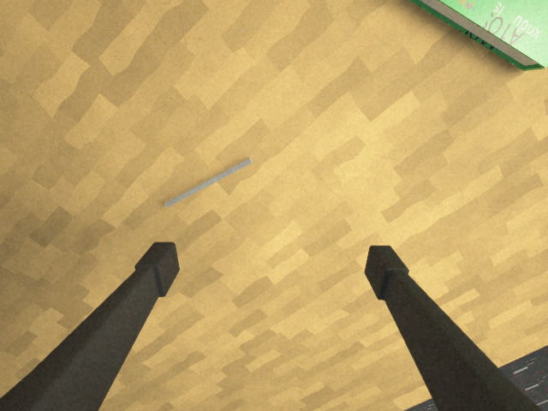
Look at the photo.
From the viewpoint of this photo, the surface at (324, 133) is 16 cm away.
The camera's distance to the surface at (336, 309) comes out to 22 cm.
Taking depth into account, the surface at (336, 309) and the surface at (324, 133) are 16 cm apart.
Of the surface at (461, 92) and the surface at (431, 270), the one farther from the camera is the surface at (431, 270).
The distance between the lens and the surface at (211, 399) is 27 cm.
